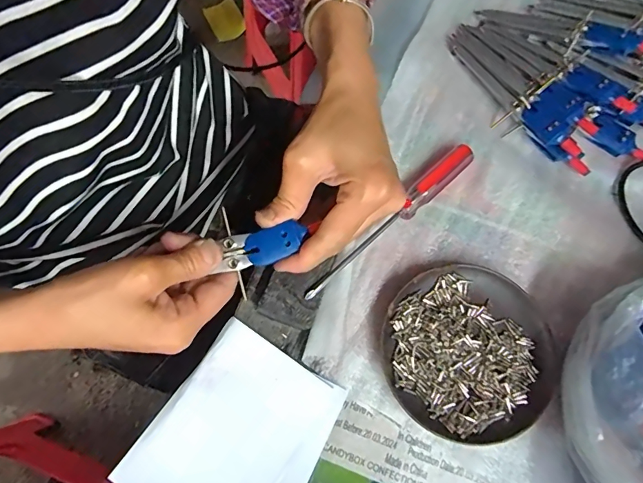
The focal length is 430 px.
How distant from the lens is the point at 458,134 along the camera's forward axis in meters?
0.368

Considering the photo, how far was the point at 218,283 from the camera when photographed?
27.1 cm

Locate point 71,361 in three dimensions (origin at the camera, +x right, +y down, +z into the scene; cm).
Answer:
(-51.4, 24.6, 88.7)

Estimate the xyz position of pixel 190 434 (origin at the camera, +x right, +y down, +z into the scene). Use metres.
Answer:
(-0.089, 0.131, 0.295)

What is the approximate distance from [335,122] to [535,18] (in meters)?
0.277

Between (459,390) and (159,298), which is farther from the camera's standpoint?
(459,390)

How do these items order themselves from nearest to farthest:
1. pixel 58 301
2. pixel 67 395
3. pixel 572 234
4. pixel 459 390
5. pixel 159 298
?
pixel 58 301, pixel 159 298, pixel 459 390, pixel 572 234, pixel 67 395

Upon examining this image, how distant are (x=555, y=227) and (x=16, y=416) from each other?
975 millimetres

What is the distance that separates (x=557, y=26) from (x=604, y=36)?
0.132 ft

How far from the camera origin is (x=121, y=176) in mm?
305

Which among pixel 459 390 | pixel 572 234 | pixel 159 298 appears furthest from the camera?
pixel 572 234

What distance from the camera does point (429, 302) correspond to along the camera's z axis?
12.29 inches

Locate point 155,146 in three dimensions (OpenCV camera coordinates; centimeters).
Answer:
(-11.8, -6.8, 30.8)

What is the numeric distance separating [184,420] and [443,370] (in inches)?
7.16

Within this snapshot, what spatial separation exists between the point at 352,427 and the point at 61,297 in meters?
0.198

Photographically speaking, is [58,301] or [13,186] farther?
[13,186]

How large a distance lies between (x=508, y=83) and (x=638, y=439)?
27.7 cm

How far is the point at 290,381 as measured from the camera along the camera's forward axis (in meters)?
0.304

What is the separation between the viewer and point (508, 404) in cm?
29.2

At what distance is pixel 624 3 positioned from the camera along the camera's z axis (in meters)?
0.392

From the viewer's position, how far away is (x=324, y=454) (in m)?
0.290

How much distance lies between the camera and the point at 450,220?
0.348m

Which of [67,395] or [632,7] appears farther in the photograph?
[67,395]
